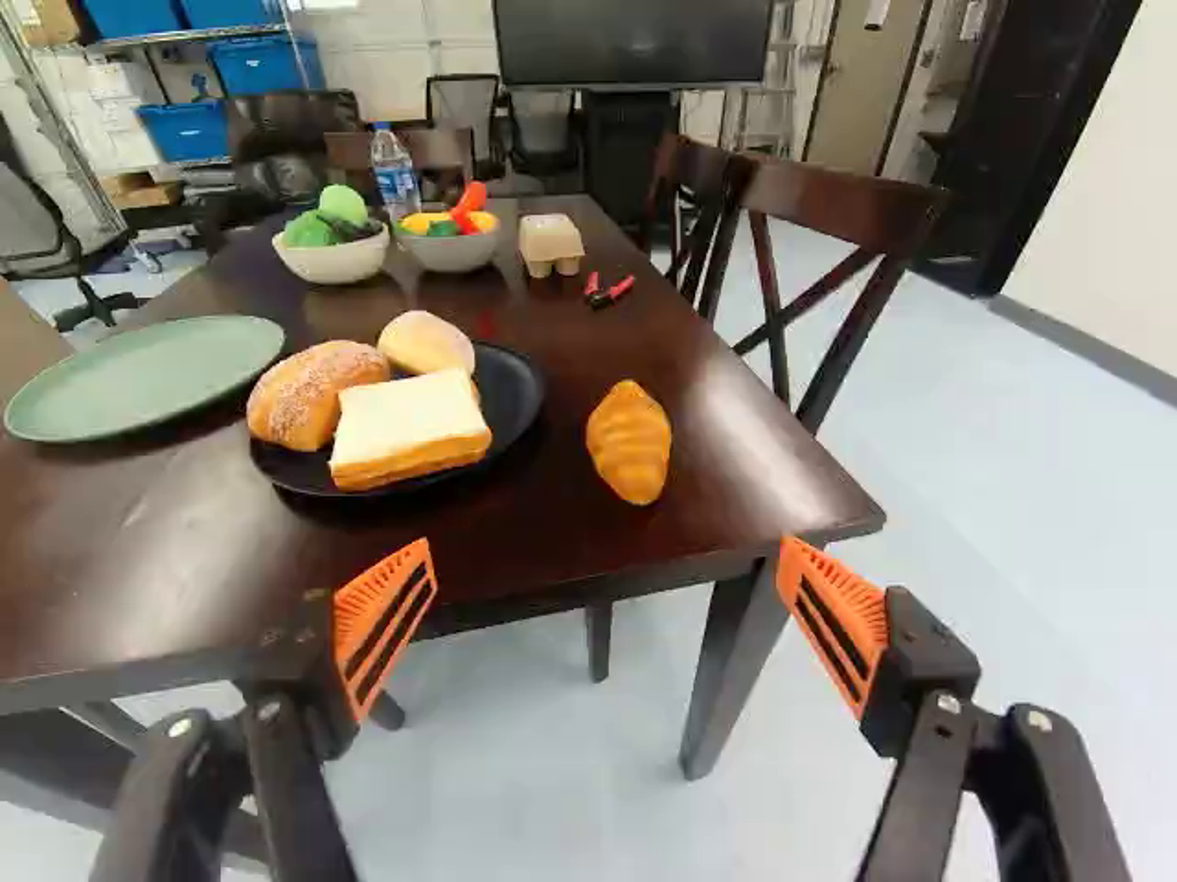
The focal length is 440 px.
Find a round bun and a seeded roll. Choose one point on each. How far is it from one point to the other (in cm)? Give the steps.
Round bun: pixel (427, 342), depth ≈ 42.6 cm
Seeded roll: pixel (304, 394), depth ≈ 36.4 cm
Difference across the image ≈ 9.8 cm
Depth difference = 42.6 - 36.4 = 6.2 cm
Total distance = √(difference across the image² + depth difference²) = √(9.8² + 6.2²) = 11.6 cm
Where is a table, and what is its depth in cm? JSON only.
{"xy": [736, 451], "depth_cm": 38.3}
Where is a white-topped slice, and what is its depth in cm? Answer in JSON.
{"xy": [409, 419], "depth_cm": 34.4}
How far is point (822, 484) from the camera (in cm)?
35.0
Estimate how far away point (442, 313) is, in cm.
61.3
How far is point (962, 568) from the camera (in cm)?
114.1
